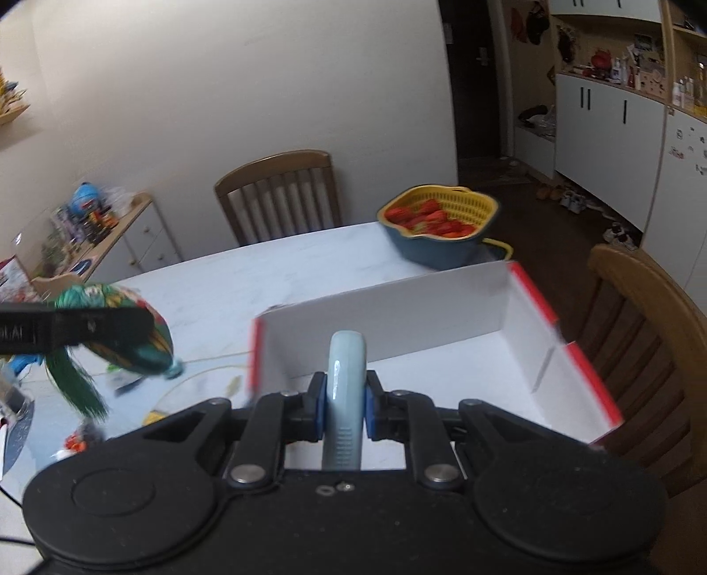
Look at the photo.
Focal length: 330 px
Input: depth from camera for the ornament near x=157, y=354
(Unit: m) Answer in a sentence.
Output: The scene depth at the ornament near x=157, y=354 is 0.14 m.
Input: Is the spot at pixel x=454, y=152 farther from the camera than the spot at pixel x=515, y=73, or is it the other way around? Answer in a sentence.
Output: In this photo, of the spot at pixel x=454, y=152 and the spot at pixel x=515, y=73, the more distant one is the spot at pixel x=515, y=73.
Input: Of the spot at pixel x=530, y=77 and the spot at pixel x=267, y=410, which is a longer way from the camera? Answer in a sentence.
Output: Of the spot at pixel x=530, y=77 and the spot at pixel x=267, y=410, the more distant from the viewpoint is the spot at pixel x=530, y=77.
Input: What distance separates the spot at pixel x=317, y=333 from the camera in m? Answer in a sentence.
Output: Measured from the camera, the spot at pixel x=317, y=333 is 0.35 m away.
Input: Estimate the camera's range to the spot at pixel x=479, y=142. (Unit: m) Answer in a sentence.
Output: The estimated depth of the spot at pixel x=479, y=142 from the camera is 2.60 m.
